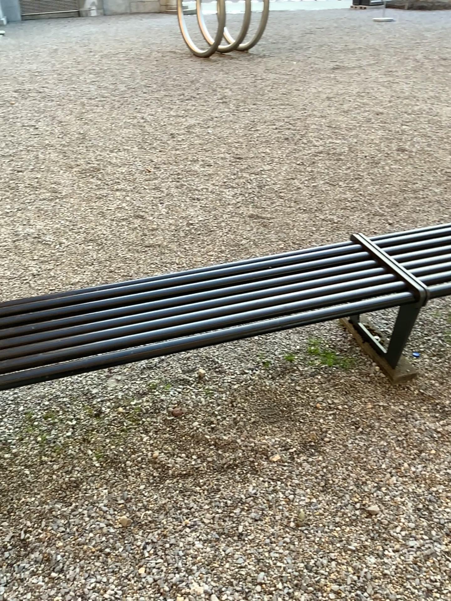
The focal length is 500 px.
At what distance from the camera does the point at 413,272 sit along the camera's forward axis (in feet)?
6.65

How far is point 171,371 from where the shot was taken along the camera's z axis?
2.28 meters

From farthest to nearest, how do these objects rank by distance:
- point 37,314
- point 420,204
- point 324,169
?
point 324,169 > point 420,204 > point 37,314

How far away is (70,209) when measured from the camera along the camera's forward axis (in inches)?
154

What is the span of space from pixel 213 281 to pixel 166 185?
243 centimetres

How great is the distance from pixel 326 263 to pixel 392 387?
62cm

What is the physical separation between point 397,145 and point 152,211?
2.70m

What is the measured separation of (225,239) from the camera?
3412 mm

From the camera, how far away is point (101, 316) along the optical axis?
185 centimetres

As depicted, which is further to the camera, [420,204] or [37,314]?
[420,204]

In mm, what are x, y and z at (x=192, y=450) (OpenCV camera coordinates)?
(-122, 599, 1894)

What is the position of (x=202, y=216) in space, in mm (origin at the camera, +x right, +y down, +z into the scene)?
(-169, -588, 3734)

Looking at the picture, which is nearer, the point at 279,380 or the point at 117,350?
the point at 117,350

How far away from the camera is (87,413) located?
2.09 meters

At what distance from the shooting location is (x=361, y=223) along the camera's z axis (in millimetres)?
3578

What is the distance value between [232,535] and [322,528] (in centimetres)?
29

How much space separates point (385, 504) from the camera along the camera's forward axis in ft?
5.51

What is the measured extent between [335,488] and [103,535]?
80cm

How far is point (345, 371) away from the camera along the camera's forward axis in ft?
7.47

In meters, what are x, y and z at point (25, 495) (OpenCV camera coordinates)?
(-0.71, 0.72, 1.76)

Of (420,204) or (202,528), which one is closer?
(202,528)

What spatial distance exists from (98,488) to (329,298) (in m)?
1.10

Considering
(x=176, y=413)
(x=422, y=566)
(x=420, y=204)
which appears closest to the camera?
(x=422, y=566)
